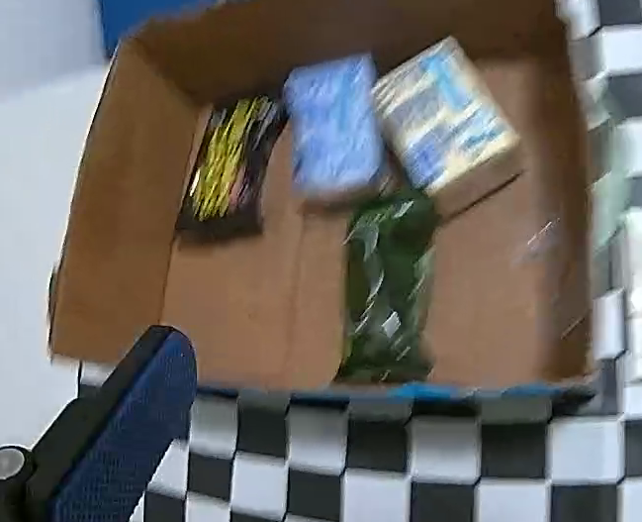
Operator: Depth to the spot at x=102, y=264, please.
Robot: Depth: 16.9 in.
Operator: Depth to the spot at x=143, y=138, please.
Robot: Depth: 18.4 in.
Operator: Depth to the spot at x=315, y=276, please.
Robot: Depth: 16.9 in.
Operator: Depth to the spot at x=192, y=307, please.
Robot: Depth: 18.4 in.
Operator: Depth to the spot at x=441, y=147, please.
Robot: Depth: 14.0 in.
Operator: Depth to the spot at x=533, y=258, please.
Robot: Depth: 14.4 in.
